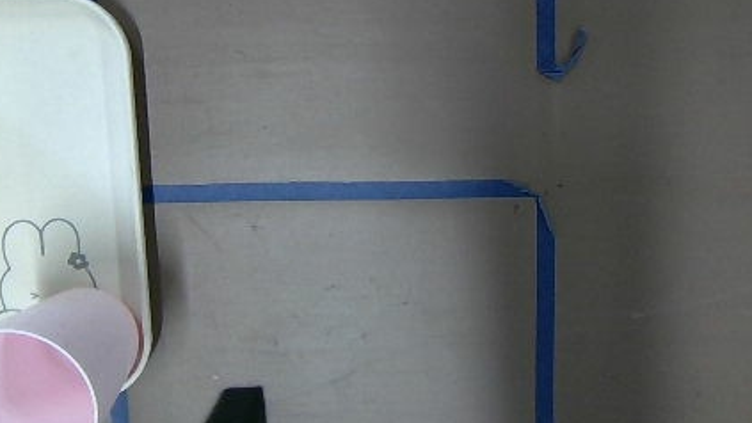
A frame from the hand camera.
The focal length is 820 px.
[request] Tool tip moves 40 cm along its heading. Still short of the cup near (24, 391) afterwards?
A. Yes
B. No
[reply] B.
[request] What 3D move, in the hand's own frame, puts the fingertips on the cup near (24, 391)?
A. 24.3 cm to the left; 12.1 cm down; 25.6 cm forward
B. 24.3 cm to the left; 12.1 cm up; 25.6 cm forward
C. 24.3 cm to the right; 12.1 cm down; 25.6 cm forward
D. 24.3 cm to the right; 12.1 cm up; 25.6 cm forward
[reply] A.
